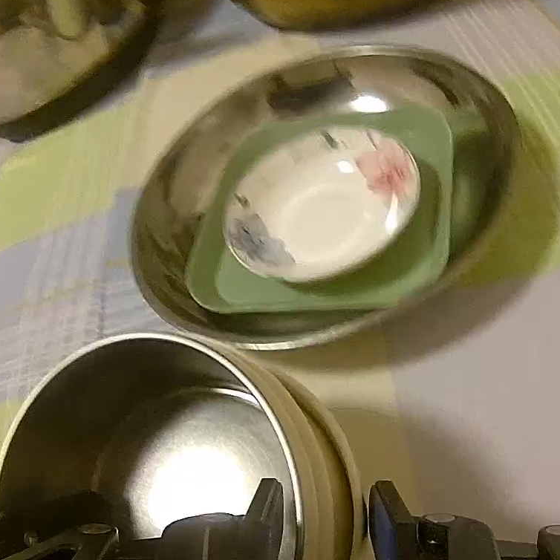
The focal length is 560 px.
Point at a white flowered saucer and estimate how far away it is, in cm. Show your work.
Location: (324, 203)
Endpoints: (230, 250), (414, 158)
Apparent size = √((414 - 230)² + (250 - 158)²) = 206 px
True size ≈ 10.5 cm
Depth = focal length × true size / apparent size = 560 × 10.5 / 206 = 28.5 cm
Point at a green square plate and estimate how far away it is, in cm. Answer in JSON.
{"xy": [410, 264], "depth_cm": 25.8}
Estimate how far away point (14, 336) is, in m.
0.349
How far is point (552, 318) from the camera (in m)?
0.230
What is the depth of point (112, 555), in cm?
8.5
